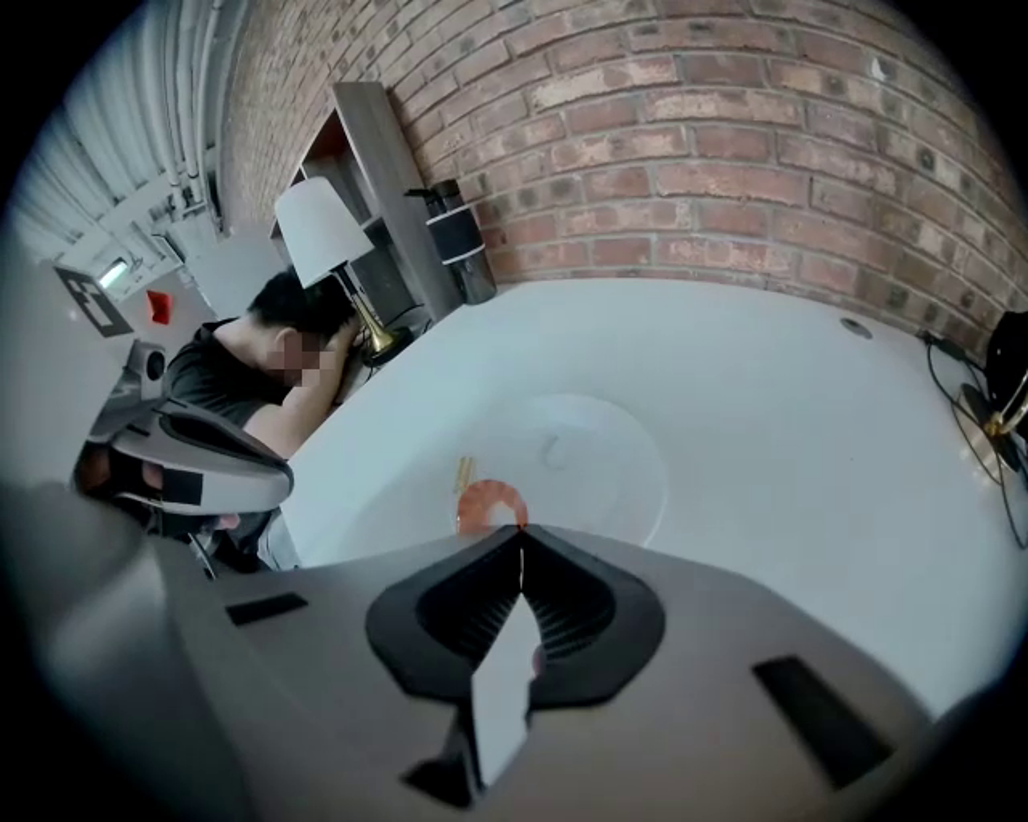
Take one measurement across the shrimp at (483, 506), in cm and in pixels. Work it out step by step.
Actual span ≈ 3.5 cm
Endpoints: (458, 506), (526, 506)
Span in pixels = 526 - 458 = 68 px
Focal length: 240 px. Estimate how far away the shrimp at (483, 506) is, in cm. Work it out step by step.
Distance from the camera = focal length · actual span / span in pixels = 240 · 3.5 / 68 = 12.4 cm
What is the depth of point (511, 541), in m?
0.092
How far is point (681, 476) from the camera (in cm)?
13.9
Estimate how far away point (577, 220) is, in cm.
36.3
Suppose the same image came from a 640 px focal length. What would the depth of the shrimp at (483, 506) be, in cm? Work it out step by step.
Distance from the camera = focal length · actual span / span in pixels = 640 · 3.5 / 68 = 32.9 cm
